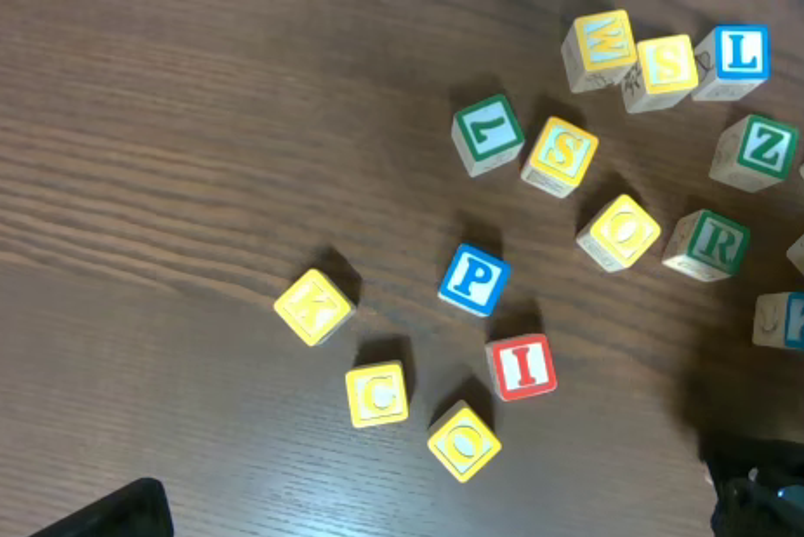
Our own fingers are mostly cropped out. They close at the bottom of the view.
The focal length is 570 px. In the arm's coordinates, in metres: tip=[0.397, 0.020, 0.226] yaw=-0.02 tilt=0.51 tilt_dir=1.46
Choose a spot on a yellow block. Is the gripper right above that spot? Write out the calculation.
Yellow block: at (374, 383)
Where the gripper would land: (414, 392)
Error right in the picture ≈ -0.022 m
Error up in the picture ≈ 0.008 m
Picture right, in the arm's axes = (cos(yaw), sin(yaw)) = (cos(-0.02), sin(-0.02)) = (1.000, -0.020)
Picture up, in the arm's axes = (-sin(yaw), cos(yaw)) = (0.020, 1.000)
Move = error right · picture right + error up · picture up = -0.022 · (1.000, -0.020) + 0.008 · (0.020, 1.000) = (-0.022, 0.008) m
Target = tip + move = (0.397, 0.020) + (-0.022, 0.008) = (0.375, 0.028) m
Distance to move = √((-0.022)² + 0.008²) = 0.023 m
Lined up (within 0.02 m)? 0.023 ≥ 0.02, so no
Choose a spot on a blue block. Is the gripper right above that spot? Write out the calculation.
Blue block: at (478, 275)
Where the gripper would land: (414, 392)
Error right in the picture ≈ 0.032 m
Error up in the picture ≈ 0.065 m
Picture right, in the arm's axes = (cos(yaw), sin(yaw)) = (cos(-0.02), sin(-0.02)) = (1.000, -0.020)
Picture up, in the arm's axes = (-sin(yaw), cos(yaw)) = (0.020, 1.000)
Move = error right · picture right + error up · picture up = 0.032 · (1.000, -0.020) + 0.065 · (0.020, 1.000) = (0.033, 0.064) m
Target = tip + move = (0.397, 0.020) + (0.033, 0.064) = (0.430, 0.084) m
Distance to move = √(0.033² + 0.064²) = 0.072 m
Lined up (within 0.02 m)? 0.072 ≥ 0.02, so no
